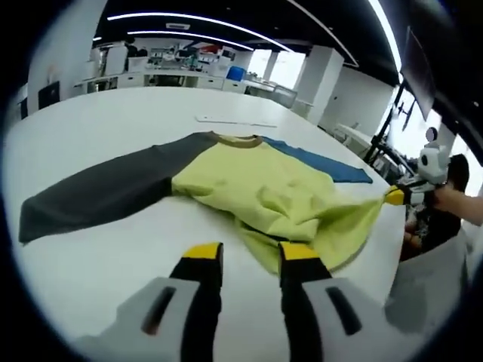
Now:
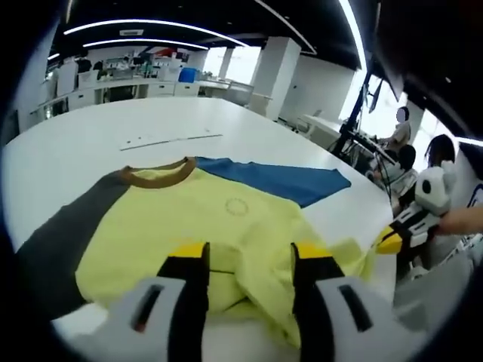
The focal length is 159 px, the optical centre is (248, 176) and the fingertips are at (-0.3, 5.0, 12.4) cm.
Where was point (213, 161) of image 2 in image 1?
[273, 141]
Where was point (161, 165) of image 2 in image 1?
[236, 136]
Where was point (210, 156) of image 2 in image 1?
[271, 138]
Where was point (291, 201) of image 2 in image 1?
[328, 175]
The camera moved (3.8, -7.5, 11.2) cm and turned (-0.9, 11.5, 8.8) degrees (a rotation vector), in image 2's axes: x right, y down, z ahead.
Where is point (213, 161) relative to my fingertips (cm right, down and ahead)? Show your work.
Same point in image 1: (273, 141)
Lens distortion: too large to triangulate
Estimated depth: about 30.7 cm
Right of the camera = (x - centre x) * depth / focal length = (213 - 248) * 30.7 / 159 = -6.8 cm
Down from the camera = (y - centre y) * depth / focal length = (161 - 176) * 30.7 / 159 = -2.9 cm
From the fingertips = (right, down, depth) - fingertips = (-6.8, -2.9, 30.7) - (-0.3, 5.0, 12.4) = (-6.5, -7.9, 18.3) cm
Between the fingers? no
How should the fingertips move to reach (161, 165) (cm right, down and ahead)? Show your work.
Same point in image 1: (236, 136)
Lens distortion: too large to triangulate
Estimated depth: about 26.6 cm
Right of the camera: about -16.1 cm
Down from the camera: about -2.0 cm
From the fingertips = (right, down, depth) - fingertips = (-16.1, -2.0, 26.6) - (-0.3, 5.0, 12.4) = (-15.8, -7.0, 14.2) cm
Between the fingers? no
